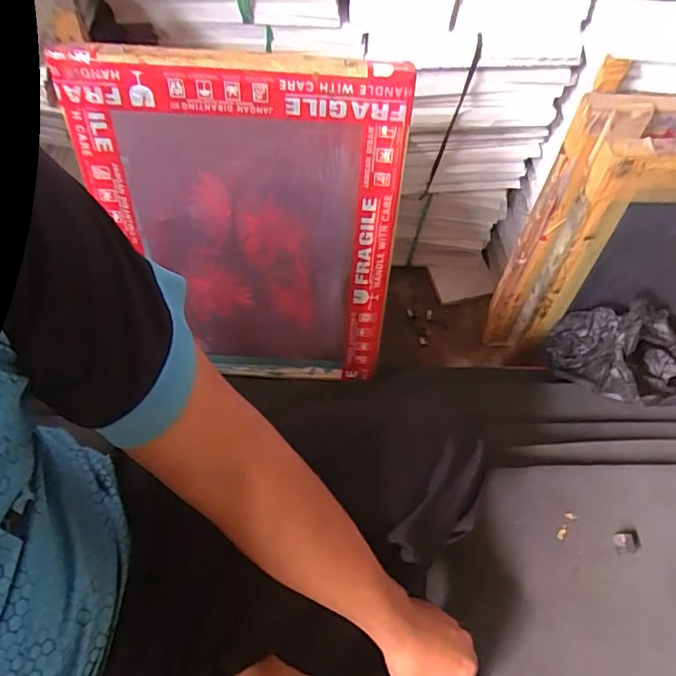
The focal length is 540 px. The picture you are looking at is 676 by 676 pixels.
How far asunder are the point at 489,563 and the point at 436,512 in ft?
0.601

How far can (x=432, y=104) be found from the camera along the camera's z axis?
2.416 feet

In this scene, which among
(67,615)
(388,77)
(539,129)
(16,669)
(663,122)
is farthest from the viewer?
(539,129)

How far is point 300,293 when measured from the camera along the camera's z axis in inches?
27.87

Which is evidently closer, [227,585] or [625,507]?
[227,585]

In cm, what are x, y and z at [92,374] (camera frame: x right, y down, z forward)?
(-15.7, 2.3, 34.4)

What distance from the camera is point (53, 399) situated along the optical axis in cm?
35.2

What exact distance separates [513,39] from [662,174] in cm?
23.6

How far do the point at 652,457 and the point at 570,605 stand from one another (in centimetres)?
22.9

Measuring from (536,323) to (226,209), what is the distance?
1.673ft

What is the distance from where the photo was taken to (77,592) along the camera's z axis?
38.9 centimetres

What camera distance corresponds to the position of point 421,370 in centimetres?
87.4

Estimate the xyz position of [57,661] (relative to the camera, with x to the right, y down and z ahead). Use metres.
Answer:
(-0.192, 0.222, 0.368)

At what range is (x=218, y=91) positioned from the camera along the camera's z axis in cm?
54.9

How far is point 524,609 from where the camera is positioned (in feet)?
2.120

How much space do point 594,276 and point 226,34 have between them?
23.26 inches

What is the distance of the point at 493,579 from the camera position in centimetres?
65.9

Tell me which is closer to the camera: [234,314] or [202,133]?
[202,133]

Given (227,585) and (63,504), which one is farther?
(227,585)

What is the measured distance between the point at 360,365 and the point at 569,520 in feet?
1.145

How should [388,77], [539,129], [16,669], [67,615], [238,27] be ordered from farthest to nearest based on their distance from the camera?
[539,129] > [238,27] > [388,77] > [67,615] > [16,669]

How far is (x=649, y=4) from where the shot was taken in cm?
61.9

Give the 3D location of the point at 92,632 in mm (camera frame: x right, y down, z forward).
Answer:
(-181, 216, 396)
